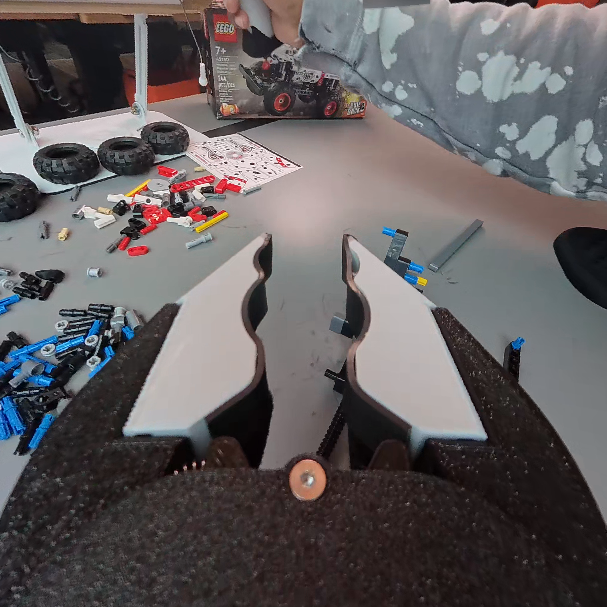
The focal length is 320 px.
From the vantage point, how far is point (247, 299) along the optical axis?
98 mm

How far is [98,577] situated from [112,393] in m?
0.034

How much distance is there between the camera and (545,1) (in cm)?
180.1

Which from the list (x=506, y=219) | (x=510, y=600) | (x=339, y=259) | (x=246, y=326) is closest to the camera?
(x=510, y=600)

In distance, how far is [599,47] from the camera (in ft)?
0.683

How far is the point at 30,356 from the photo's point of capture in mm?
206

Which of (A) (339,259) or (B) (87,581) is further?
(A) (339,259)

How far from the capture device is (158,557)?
0.157 feet

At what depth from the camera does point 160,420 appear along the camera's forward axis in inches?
2.66

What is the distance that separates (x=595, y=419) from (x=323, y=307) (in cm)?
19.5

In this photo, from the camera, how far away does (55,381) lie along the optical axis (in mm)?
197

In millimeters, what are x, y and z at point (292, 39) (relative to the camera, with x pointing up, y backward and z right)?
(255, -287, -10)

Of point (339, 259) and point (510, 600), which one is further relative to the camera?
point (339, 259)

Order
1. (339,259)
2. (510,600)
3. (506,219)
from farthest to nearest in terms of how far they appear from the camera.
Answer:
(506,219)
(339,259)
(510,600)

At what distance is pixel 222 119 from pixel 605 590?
0.587 m

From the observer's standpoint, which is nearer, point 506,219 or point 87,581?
point 87,581

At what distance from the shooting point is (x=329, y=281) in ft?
0.915

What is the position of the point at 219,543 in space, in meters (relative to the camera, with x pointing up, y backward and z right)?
(-0.033, -0.049, -0.012)

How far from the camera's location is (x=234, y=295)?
9.9 cm

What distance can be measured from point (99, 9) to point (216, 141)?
172 millimetres

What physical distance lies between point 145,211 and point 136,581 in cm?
32.9

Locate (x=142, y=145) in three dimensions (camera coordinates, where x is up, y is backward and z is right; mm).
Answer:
(182, -354, -183)

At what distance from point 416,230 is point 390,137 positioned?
263 millimetres
